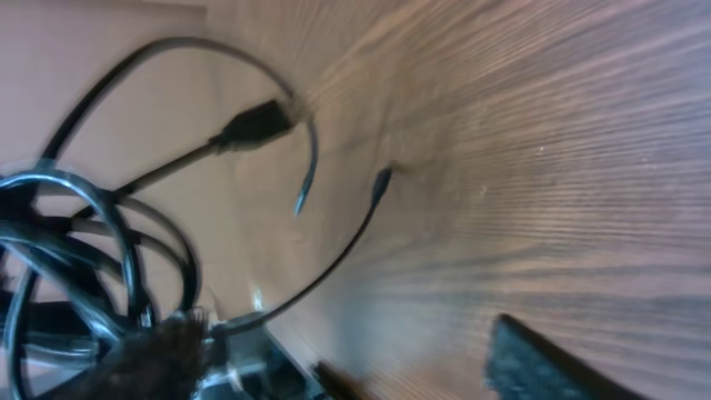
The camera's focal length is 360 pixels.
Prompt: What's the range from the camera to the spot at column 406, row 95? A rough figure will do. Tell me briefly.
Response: Looks like 0.25 m.

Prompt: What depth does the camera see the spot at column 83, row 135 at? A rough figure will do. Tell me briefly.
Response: 0.77 m.

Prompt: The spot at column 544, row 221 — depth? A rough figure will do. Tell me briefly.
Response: The camera is 0.18 m from the spot at column 544, row 221.

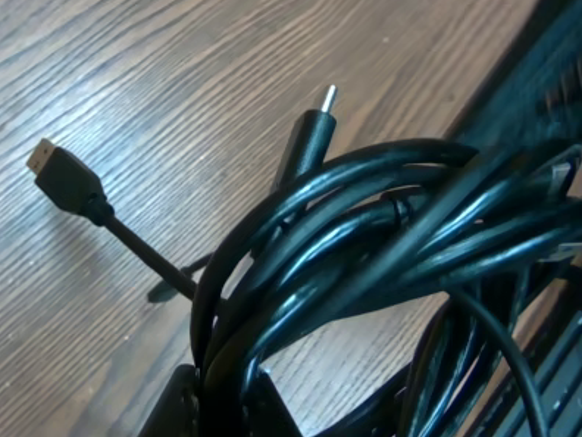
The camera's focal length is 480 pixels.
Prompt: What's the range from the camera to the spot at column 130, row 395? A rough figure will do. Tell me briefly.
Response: Looks like 0.25 m.

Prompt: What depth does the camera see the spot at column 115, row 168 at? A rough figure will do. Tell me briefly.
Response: 0.26 m.

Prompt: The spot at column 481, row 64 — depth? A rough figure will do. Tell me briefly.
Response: The camera is 0.37 m from the spot at column 481, row 64.

